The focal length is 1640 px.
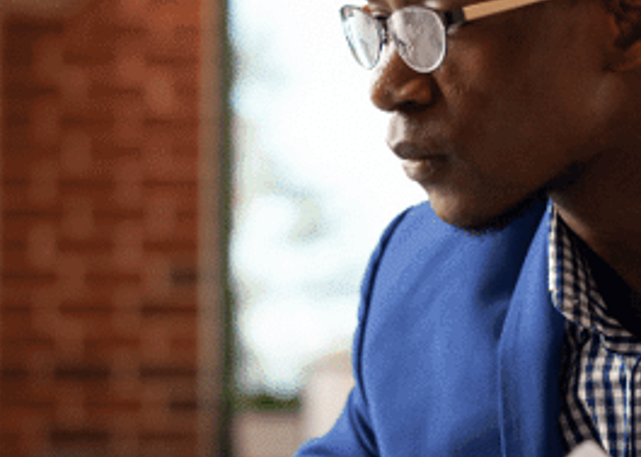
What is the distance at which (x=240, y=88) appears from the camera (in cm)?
519

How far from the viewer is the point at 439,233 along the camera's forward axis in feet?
4.34

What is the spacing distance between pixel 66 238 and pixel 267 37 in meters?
0.89

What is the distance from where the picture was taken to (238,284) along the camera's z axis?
513 centimetres

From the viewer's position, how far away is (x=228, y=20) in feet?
17.1

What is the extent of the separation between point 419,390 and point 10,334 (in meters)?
4.02

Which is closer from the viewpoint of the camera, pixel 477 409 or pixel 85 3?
pixel 477 409

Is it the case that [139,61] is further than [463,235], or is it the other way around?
[139,61]

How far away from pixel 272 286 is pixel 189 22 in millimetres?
858

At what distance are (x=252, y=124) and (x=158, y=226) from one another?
1.42 feet

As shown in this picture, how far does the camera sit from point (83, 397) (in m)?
5.07

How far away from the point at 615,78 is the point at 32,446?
13.3 ft

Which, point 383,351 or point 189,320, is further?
point 189,320

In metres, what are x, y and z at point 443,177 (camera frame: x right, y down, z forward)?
(0.09, -0.04, 1.19)

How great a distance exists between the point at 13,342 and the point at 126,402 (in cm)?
39

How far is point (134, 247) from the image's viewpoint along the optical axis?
510cm

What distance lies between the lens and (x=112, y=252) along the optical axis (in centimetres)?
511

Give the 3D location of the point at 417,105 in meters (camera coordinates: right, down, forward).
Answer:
(0.07, -0.09, 1.19)

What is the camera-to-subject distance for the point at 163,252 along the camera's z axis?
16.7 feet

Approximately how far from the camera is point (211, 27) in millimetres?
5140

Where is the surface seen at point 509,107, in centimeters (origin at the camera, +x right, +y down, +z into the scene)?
(14, -9, 119)
